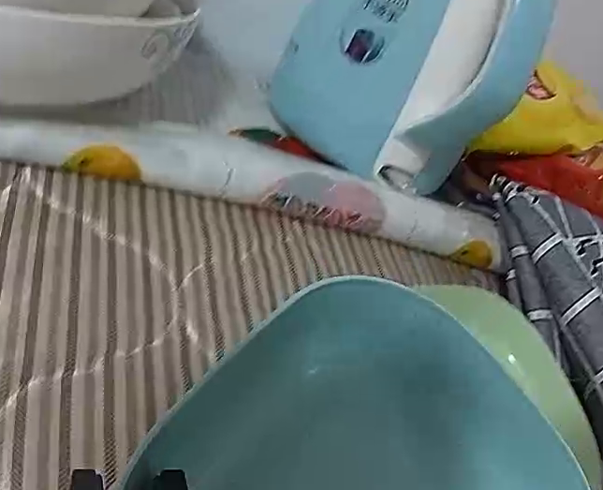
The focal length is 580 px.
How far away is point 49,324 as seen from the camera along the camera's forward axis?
8.04 inches

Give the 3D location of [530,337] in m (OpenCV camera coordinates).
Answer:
(0.143, 0.049, 0.331)

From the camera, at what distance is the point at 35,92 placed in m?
0.241

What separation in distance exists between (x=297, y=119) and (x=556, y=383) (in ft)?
0.766

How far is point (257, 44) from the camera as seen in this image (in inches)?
18.17

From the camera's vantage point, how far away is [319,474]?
0.497 ft

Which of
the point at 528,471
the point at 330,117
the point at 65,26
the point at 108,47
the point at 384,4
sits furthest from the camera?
the point at 330,117

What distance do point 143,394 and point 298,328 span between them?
0.275 ft

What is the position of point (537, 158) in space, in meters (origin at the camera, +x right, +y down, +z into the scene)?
(0.212, -0.080, 0.476)

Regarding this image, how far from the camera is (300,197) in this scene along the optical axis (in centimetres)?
31.5

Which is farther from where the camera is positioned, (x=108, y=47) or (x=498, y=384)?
(x=108, y=47)

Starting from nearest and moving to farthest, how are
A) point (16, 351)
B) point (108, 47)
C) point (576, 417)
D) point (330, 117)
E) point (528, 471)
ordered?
point (528, 471) → point (16, 351) → point (108, 47) → point (576, 417) → point (330, 117)

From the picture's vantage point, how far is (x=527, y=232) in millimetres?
366

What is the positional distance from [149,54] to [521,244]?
10.21 inches

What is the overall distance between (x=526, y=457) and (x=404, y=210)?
0.199 metres

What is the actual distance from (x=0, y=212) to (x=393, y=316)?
0.176 meters

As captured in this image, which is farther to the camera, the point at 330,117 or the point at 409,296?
the point at 330,117

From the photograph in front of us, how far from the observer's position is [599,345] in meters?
0.325

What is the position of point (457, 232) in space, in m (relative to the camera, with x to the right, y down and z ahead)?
(0.104, -0.011, 0.372)

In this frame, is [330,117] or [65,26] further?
[330,117]

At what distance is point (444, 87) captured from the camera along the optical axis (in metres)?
0.325

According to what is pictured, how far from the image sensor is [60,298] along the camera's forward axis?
0.216 meters

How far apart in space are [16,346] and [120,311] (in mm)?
47
